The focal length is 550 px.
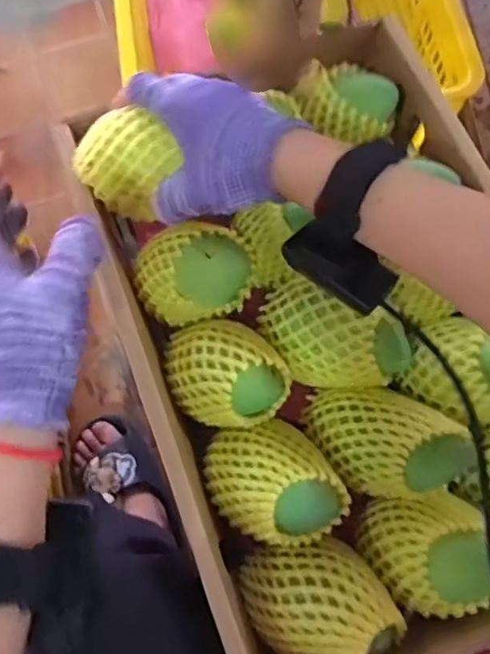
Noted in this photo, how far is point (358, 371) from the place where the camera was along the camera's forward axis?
1.215 ft

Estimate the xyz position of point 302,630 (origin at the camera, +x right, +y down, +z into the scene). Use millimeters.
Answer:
(33, 173, 321)

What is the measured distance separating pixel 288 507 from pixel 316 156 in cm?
20.5

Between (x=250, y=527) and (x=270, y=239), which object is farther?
(x=270, y=239)

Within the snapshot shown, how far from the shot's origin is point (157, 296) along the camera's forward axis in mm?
392

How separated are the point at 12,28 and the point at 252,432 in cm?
96.1

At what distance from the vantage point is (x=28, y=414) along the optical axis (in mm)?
238

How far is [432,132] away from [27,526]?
0.366 m

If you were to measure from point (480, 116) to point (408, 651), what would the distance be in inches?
25.38

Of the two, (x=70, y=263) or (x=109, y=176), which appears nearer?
(x=70, y=263)

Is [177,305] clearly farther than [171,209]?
Yes

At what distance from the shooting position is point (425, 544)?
0.332 meters

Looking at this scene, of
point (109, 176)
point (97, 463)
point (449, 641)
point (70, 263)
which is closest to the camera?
point (70, 263)

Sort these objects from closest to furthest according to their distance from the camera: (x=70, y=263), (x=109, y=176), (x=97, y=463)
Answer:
(x=70, y=263) < (x=109, y=176) < (x=97, y=463)

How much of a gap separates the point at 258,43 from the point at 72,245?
0.295m

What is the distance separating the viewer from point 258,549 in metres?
0.363

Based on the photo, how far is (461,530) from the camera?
0.336 m

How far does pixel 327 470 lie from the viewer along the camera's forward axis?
348mm

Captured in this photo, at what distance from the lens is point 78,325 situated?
0.254 metres

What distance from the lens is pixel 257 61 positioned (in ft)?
1.530

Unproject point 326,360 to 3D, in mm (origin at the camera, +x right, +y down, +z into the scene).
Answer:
(55, 23, 375)

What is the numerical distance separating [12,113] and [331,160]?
0.834 meters

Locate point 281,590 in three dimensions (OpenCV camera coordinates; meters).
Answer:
(0.022, 0.157, 0.335)
